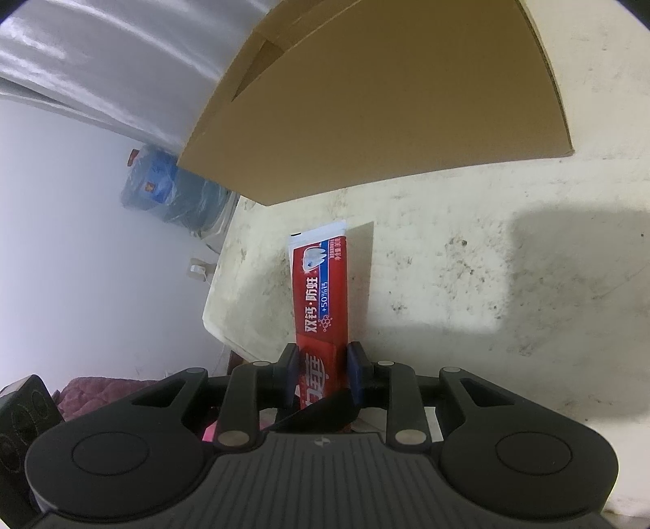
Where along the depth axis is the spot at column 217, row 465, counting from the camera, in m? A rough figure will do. Close to 0.05 m.
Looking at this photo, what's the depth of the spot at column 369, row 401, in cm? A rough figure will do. It's 9 cm away.
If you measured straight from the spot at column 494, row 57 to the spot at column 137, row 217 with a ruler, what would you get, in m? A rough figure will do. Somewhere around 1.21 m.
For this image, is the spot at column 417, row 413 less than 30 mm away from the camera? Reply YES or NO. NO
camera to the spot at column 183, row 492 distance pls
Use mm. About 39 mm from the camera.
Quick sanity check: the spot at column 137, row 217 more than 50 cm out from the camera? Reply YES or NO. YES
